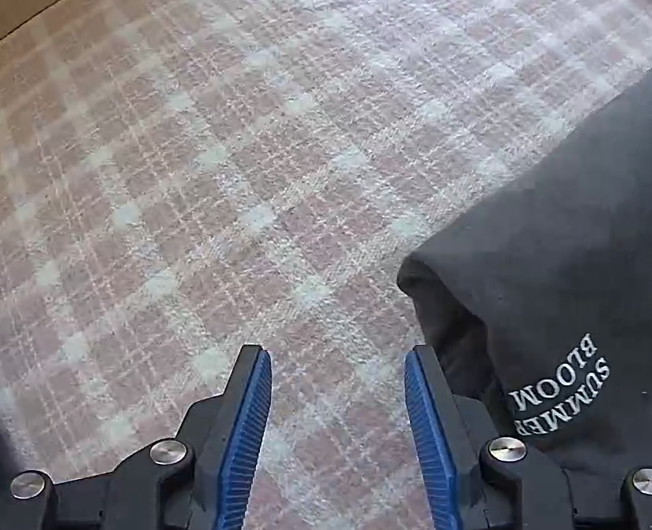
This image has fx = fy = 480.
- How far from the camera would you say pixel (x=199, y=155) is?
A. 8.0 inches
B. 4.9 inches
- A
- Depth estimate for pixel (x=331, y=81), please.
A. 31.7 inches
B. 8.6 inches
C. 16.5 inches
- B
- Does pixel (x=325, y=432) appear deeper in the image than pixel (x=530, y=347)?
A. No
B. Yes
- B
